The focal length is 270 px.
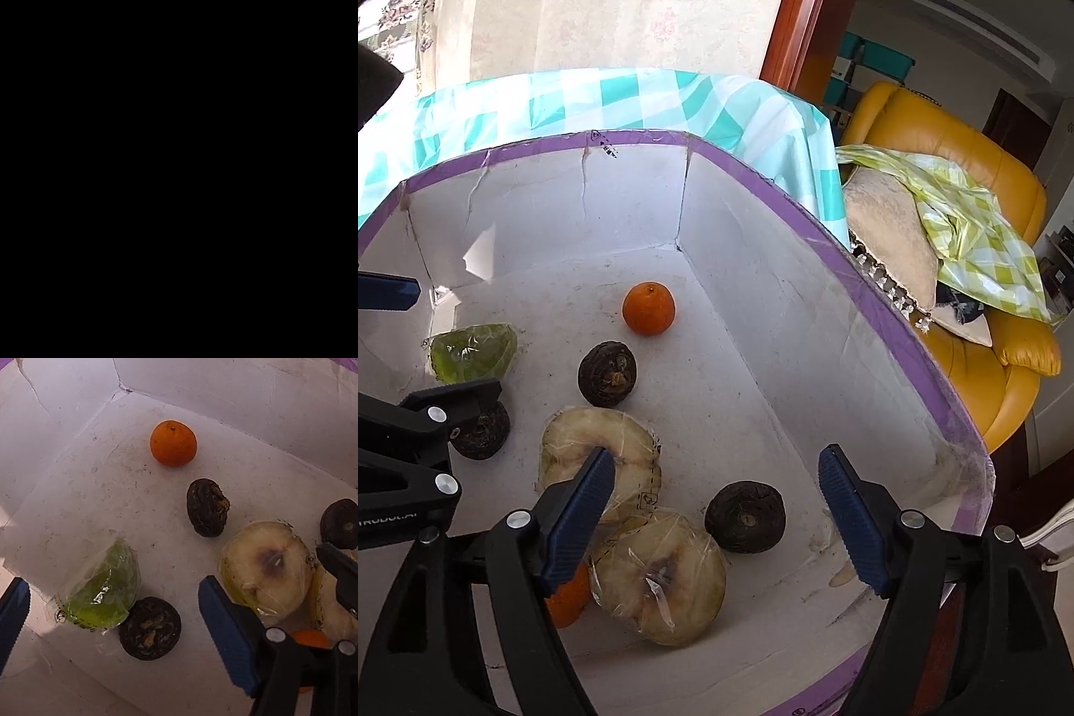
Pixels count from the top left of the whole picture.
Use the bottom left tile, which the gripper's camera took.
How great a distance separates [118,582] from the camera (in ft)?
0.455

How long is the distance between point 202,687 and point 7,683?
12.0 centimetres

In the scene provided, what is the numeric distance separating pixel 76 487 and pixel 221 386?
0.152 meters

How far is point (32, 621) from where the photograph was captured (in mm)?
175

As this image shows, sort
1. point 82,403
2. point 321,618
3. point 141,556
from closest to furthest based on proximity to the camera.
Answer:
point 321,618 < point 141,556 < point 82,403

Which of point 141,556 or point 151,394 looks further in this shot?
point 151,394

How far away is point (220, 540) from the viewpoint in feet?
0.658

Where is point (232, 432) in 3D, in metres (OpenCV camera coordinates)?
(0.053, -0.094, 0.237)

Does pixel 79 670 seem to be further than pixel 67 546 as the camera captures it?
No

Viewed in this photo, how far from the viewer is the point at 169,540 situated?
0.200 m

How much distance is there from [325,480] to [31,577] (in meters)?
0.264

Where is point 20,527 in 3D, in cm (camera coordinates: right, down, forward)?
(-13.1, -0.6, 20.0)

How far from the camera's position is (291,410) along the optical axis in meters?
0.191

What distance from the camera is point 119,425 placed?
23.8 centimetres

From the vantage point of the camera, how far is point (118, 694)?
16.0 centimetres

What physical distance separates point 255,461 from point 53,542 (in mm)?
182

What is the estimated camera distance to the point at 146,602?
0.540 ft
